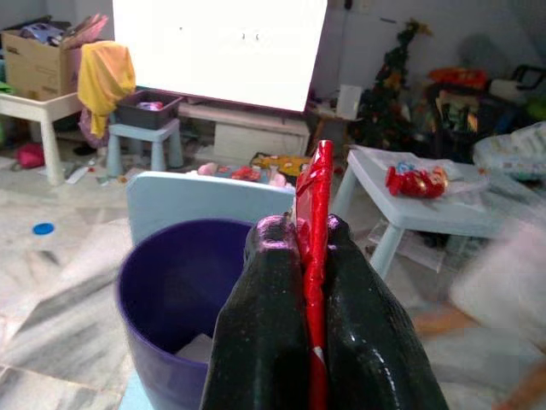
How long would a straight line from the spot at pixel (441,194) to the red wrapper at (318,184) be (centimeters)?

116.2 centimeters

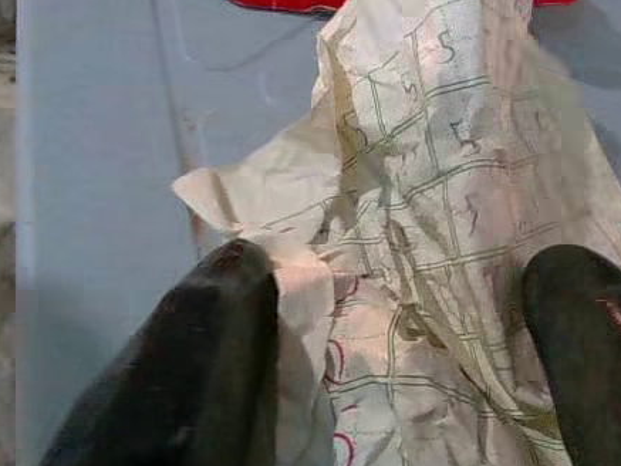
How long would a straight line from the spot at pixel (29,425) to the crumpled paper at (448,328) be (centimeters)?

6.6 centimeters

